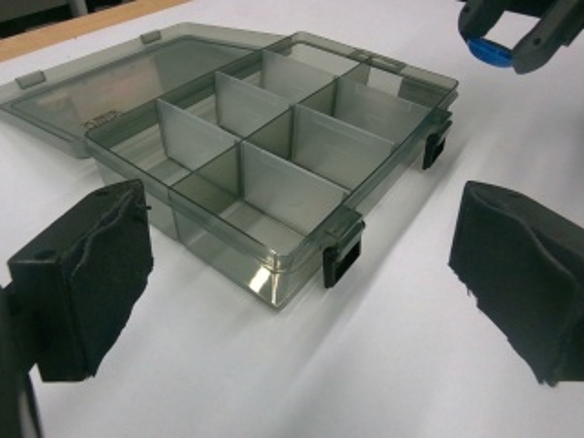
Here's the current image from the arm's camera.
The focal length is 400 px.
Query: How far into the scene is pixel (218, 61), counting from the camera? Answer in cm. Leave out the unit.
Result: 35.7
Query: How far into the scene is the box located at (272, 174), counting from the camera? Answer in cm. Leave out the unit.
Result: 20.0
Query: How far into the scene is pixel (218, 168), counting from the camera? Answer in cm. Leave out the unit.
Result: 19.7
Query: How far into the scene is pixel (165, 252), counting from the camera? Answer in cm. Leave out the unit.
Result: 19.8
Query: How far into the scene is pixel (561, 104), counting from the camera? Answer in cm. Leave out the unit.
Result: 35.1
